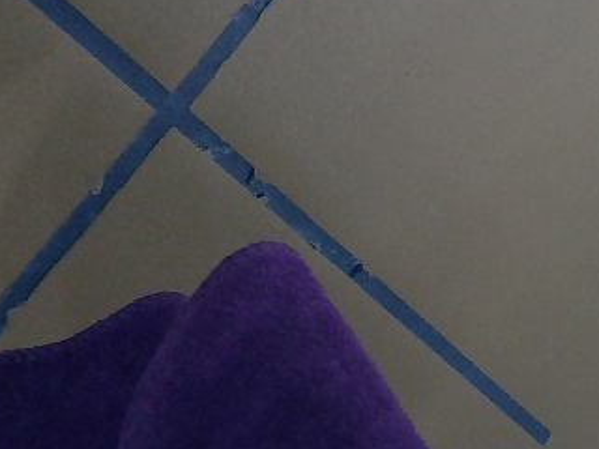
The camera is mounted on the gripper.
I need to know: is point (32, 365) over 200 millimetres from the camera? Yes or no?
yes
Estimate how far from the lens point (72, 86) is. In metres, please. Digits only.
0.356
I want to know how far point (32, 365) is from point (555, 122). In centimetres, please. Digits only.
32.4
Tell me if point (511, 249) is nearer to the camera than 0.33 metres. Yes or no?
no
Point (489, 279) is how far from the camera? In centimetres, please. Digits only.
49.1
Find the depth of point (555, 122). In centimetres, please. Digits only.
49.4
